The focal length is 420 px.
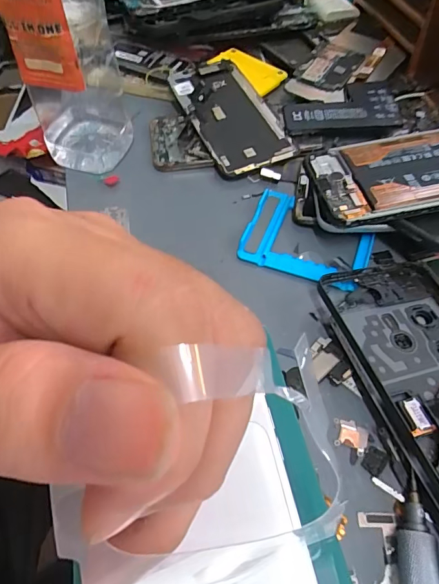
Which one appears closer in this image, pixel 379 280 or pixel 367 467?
pixel 367 467

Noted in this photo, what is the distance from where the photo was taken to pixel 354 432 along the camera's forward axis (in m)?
0.215

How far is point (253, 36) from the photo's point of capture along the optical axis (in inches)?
16.91

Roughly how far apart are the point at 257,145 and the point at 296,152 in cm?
3.1

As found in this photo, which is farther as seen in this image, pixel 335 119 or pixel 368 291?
pixel 335 119

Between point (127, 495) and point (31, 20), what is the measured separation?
0.274 metres

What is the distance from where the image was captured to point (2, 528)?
38.3 cm

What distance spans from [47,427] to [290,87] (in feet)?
1.249

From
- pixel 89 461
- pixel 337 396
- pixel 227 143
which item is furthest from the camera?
pixel 227 143

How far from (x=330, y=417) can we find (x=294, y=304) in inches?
2.85

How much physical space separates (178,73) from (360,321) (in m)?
0.283

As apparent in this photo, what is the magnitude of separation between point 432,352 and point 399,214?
0.086 m

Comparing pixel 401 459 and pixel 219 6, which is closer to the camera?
pixel 401 459

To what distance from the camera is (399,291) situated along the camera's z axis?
0.258 meters

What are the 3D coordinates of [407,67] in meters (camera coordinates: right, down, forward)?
(0.173, -0.207, 0.387)

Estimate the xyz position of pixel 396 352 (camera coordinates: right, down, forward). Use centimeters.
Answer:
(9.8, 3.3, 23.3)

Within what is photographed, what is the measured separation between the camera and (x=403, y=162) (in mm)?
283

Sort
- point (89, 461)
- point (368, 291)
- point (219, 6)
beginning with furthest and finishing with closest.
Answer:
point (219, 6) → point (368, 291) → point (89, 461)

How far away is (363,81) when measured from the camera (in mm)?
371

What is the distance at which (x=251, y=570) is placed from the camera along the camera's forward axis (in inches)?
6.02

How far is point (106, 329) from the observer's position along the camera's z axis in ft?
0.252

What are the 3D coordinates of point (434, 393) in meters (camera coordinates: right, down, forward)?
(0.111, 0.053, 0.217)

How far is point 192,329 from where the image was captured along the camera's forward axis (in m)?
0.079
